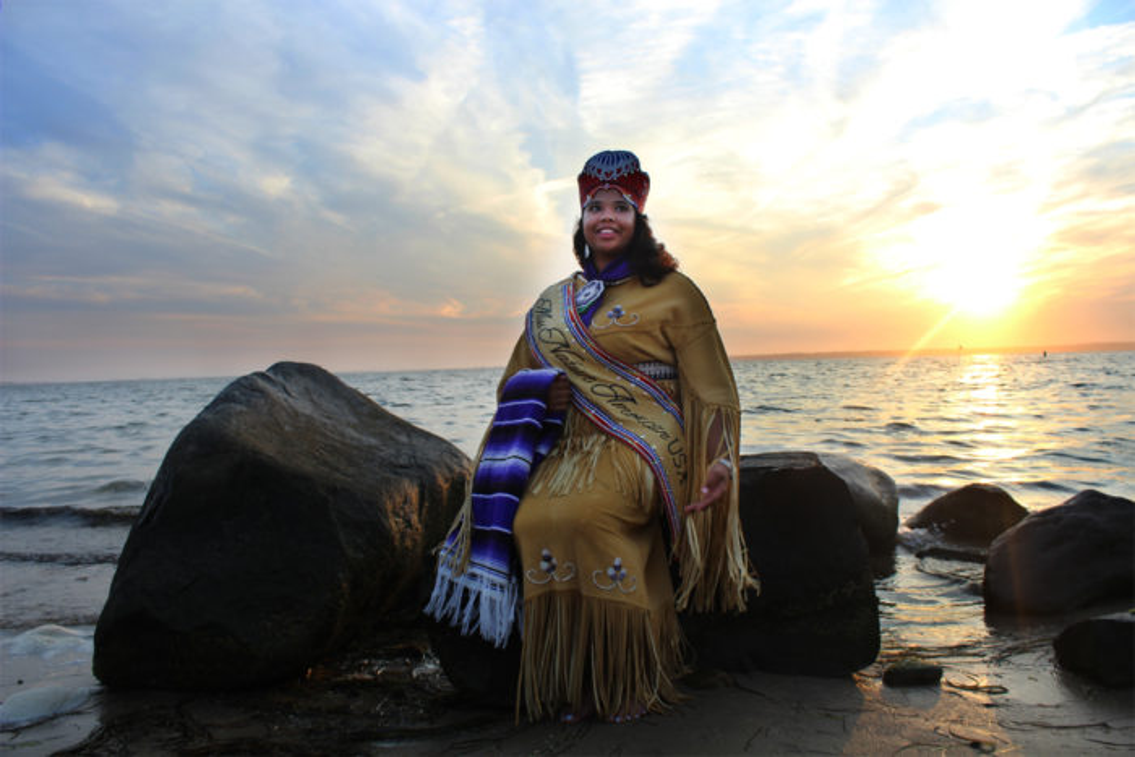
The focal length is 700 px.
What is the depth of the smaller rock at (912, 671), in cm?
291.4
